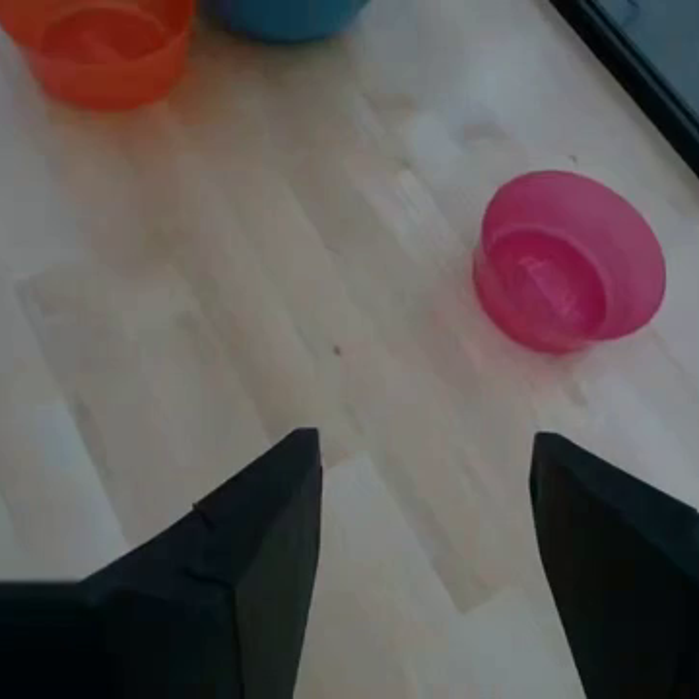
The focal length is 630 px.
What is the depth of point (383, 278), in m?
0.398
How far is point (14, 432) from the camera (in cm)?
32.1
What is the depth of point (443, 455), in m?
0.359
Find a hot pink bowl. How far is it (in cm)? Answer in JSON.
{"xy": [569, 261], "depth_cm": 42.8}
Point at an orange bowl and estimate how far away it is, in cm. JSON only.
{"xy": [94, 47], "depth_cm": 42.8}
